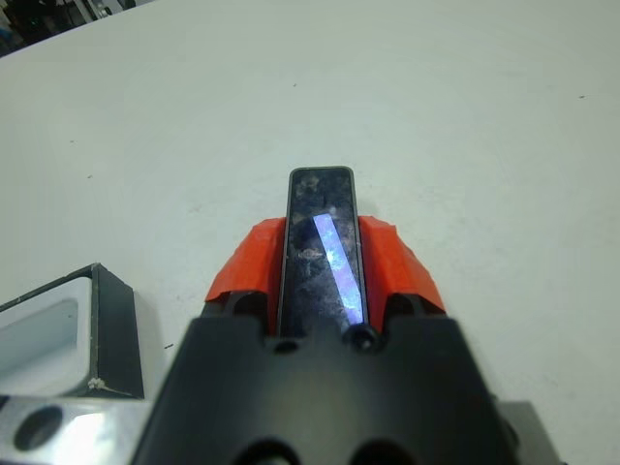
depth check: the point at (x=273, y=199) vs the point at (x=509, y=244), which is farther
point at (x=273, y=199)
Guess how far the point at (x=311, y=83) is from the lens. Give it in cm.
23.2
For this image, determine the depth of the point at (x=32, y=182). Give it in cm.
20.4
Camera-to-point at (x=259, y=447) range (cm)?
4.3
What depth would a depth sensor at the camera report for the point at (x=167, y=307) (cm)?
13.9
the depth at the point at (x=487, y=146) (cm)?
17.4
